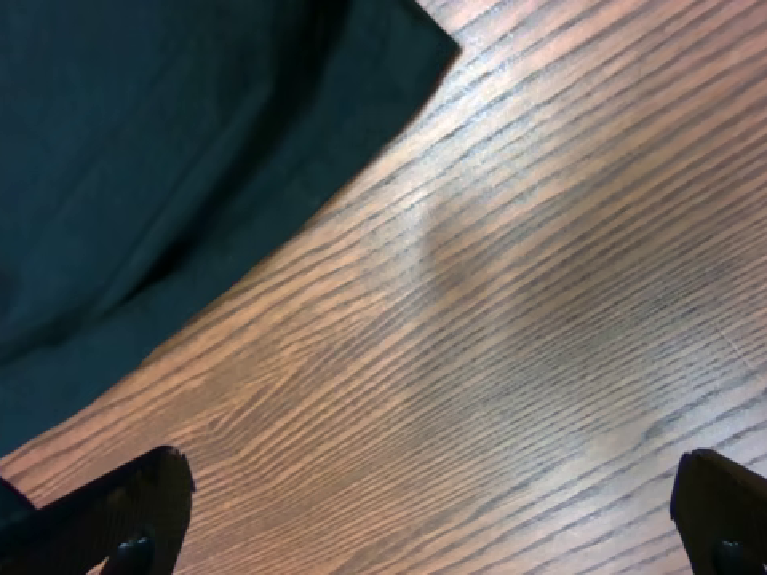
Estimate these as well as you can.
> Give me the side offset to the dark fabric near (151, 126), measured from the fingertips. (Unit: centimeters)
left: 12 centimeters
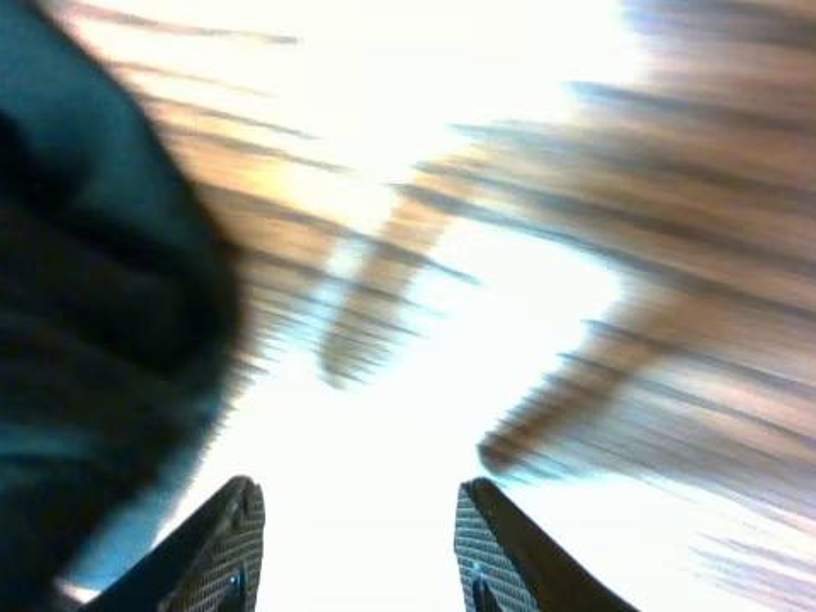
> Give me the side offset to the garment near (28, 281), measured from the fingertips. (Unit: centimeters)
left: 6 centimeters
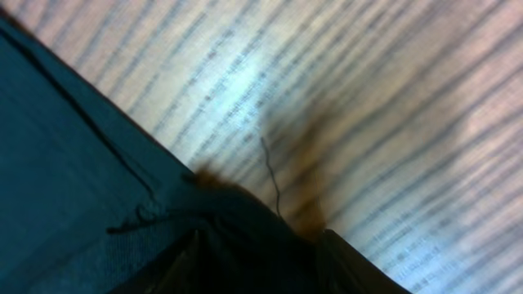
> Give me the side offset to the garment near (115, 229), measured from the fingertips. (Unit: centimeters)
left: 6 centimeters
